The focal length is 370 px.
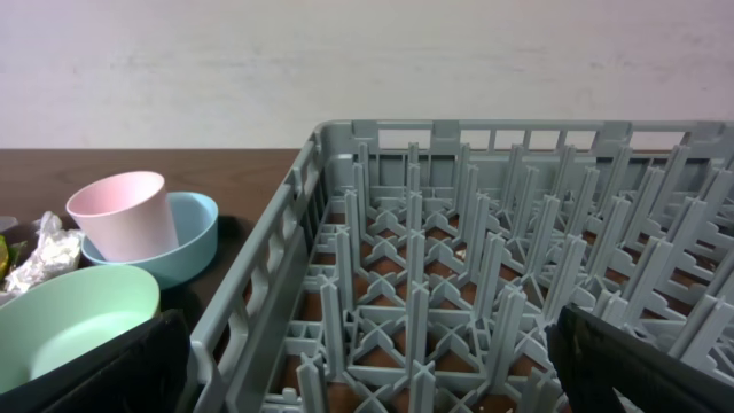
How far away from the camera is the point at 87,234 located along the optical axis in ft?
1.020

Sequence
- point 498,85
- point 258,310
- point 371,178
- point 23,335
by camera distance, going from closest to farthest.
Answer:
point 258,310
point 23,335
point 371,178
point 498,85

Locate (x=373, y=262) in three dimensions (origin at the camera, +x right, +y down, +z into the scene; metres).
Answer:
(0.009, 0.055, 0.357)

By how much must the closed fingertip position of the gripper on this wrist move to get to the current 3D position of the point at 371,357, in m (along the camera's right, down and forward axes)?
(0.005, 0.076, 0.174)

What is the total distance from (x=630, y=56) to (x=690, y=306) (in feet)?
1.222

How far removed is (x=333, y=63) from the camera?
556 mm

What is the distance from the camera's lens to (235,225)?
0.440 m

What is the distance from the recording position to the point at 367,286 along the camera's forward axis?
12.93 inches

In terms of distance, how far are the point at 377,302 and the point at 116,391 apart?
25.5 cm

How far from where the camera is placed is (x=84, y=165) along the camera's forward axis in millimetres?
603

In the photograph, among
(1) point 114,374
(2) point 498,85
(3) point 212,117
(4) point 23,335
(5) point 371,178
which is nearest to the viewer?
(1) point 114,374

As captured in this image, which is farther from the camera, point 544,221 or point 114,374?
point 544,221

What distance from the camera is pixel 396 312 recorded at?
29.1 centimetres

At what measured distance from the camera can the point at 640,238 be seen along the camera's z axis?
1.256ft

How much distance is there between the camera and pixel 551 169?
0.417m

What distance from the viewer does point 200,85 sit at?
591mm

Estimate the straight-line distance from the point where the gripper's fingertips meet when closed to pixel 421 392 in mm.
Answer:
143

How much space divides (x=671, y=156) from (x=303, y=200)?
0.408 meters

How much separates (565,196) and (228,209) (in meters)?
0.403

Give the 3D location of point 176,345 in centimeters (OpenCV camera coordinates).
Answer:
(-4.6, 3.4, 9.0)

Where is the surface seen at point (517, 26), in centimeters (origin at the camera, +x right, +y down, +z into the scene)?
(21.3, -24.6, 51.2)

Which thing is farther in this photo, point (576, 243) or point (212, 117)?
point (212, 117)

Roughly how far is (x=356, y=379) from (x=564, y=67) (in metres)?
0.514

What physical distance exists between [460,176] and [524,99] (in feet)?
0.745

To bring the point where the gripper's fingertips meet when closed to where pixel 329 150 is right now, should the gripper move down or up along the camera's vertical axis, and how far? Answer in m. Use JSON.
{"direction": "up", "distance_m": 0.099}

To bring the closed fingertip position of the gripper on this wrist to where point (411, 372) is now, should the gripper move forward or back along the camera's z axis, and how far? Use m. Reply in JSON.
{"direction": "forward", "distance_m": 0.150}

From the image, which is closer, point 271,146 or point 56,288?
point 56,288
